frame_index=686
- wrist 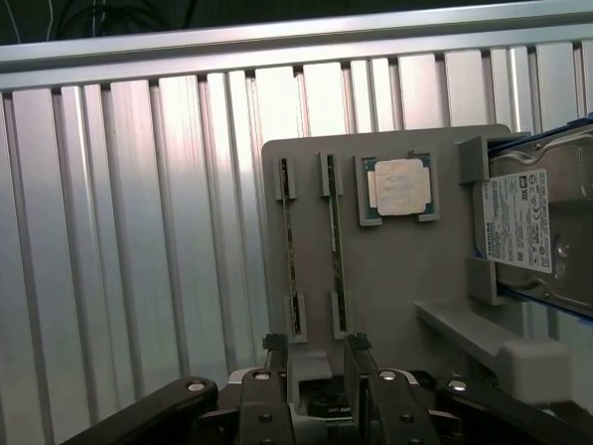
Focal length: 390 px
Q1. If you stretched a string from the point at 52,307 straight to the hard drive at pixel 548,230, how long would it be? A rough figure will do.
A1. From the point at 52,307 to the hard drive at pixel 548,230 it is 15 inches.

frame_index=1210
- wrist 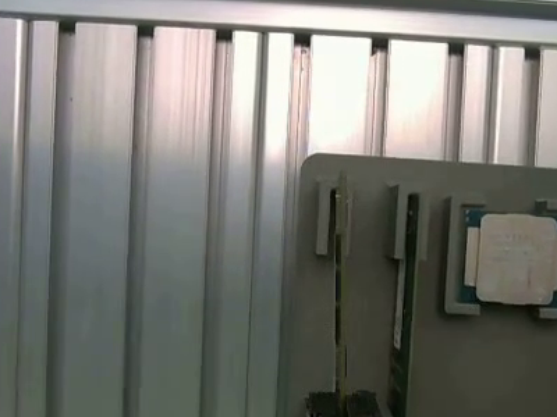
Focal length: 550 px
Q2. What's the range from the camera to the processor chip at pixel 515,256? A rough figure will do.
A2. In camera coordinates, the processor chip at pixel 515,256 has a depth of 10 inches.

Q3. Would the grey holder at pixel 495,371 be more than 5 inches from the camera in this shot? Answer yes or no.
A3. yes

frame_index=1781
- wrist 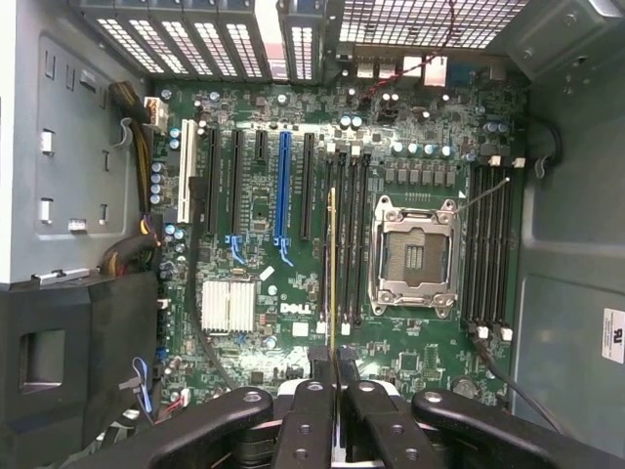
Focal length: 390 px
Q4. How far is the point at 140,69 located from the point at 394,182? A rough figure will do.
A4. Measured in 3D, the distance from the point at 140,69 to the point at 394,182 is 9 inches.

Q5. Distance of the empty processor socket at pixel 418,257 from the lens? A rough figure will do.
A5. The empty processor socket at pixel 418,257 has a depth from the camera of 13 inches.

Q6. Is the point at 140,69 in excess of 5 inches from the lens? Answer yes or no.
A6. yes

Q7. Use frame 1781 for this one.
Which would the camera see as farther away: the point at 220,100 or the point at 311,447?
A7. Depth comparison of the point at 220,100 and the point at 311,447: the farther is the point at 220,100.

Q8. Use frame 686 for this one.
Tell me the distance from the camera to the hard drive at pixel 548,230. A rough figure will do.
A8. The hard drive at pixel 548,230 sits 9 inches from the camera.

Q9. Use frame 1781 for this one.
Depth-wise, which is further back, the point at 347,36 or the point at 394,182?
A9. Given the point at 347,36 and the point at 394,182, the farther one from the lens is the point at 394,182.

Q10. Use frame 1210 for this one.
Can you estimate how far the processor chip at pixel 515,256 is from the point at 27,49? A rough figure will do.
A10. From the point at 27,49 to the processor chip at pixel 515,256 it is 10 inches.

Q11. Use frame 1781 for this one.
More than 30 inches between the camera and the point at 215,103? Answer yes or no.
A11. no

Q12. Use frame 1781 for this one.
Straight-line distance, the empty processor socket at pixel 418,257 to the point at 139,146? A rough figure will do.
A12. Between the empty processor socket at pixel 418,257 and the point at 139,146, the distance is 10 inches.

